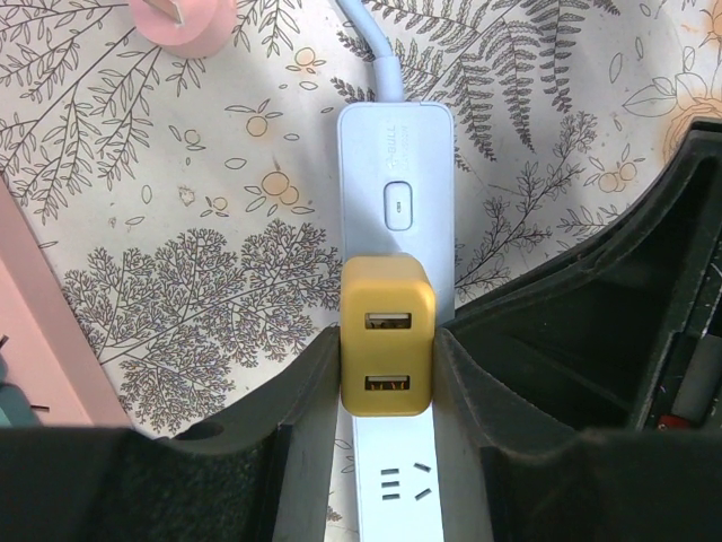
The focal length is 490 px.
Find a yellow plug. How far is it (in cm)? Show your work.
Location: (387, 294)
Endpoints: (341, 335), (433, 335)
Size in the image = 433 − 341 = 92 px
Real size ≈ 2.5 cm
Depth = focal length × real size / size in the image = 490 × 2.5 / 92 = 13.3 cm
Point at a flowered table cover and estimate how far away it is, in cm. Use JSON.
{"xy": [161, 153], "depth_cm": 19.6}
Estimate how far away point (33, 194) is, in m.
0.19
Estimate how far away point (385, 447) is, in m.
0.21
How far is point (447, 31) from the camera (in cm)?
19.9
